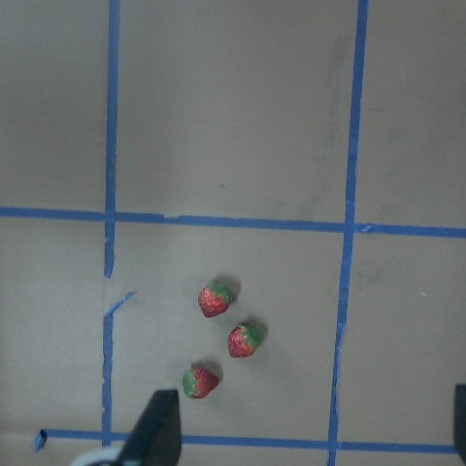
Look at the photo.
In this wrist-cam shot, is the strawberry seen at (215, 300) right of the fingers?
nope
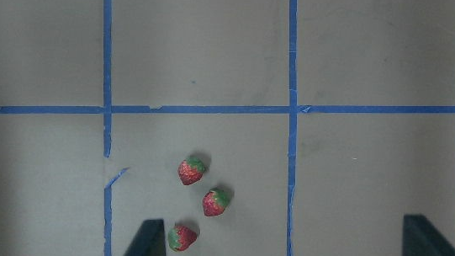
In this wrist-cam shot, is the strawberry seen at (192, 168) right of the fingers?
nope
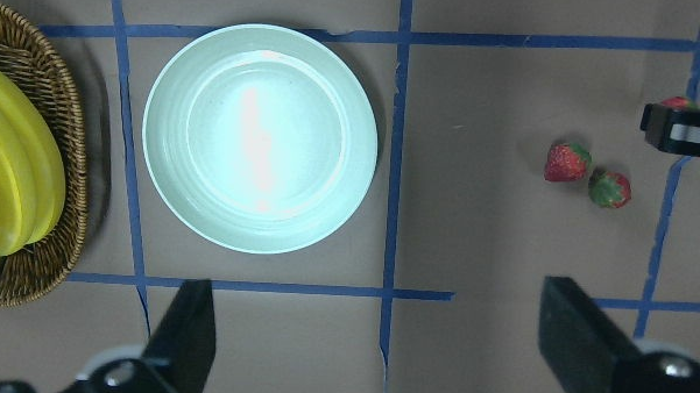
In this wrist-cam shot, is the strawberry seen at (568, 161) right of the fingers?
yep
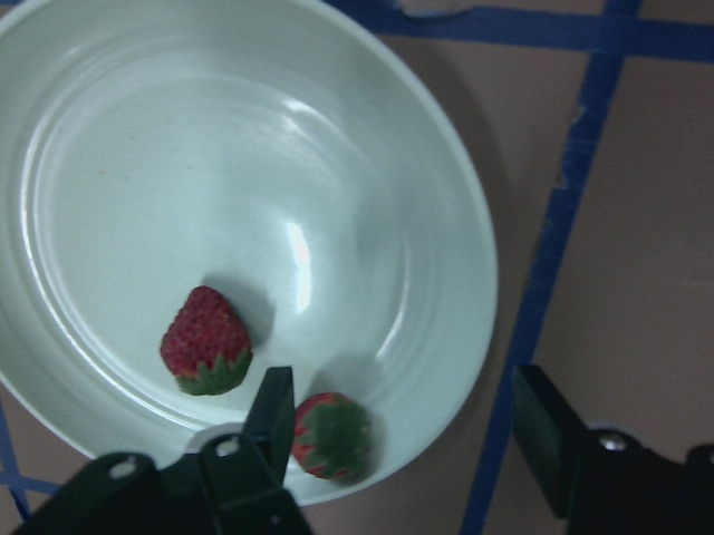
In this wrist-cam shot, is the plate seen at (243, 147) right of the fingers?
nope
